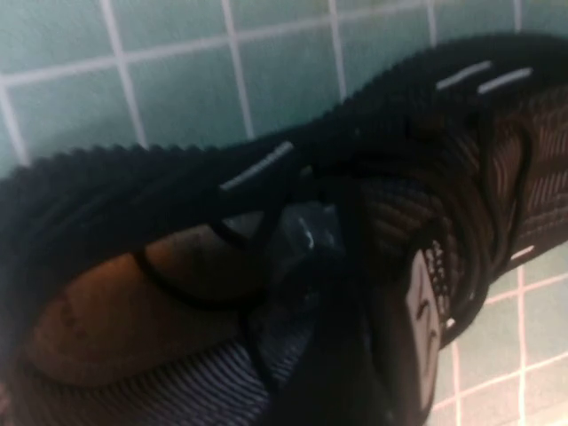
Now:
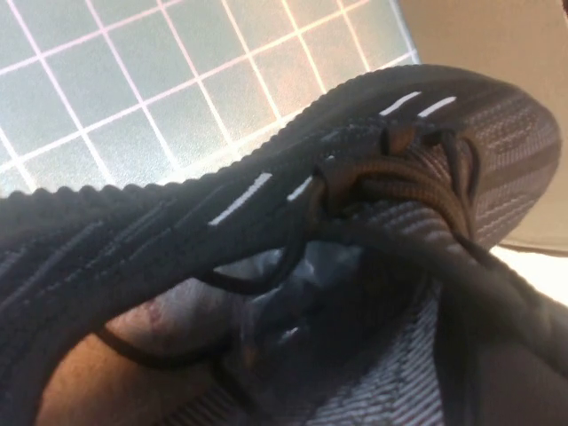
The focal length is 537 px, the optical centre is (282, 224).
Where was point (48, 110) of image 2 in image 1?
out of view
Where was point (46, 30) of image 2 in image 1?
out of view
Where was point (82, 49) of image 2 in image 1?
out of view
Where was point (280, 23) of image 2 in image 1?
out of view
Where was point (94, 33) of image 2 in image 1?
out of view
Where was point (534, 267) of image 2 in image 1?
out of view
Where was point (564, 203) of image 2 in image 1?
out of view
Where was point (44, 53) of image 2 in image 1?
out of view
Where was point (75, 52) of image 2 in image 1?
out of view
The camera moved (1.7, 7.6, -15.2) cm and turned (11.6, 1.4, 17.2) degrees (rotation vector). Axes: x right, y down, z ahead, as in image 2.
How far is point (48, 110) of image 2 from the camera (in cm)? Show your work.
Same point in image 1: out of view, so can't triangulate
Depth by eye ≈ 32.2 cm
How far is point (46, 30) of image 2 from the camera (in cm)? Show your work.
Same point in image 1: out of view, so can't triangulate
Depth by eye ≈ 32.2 cm
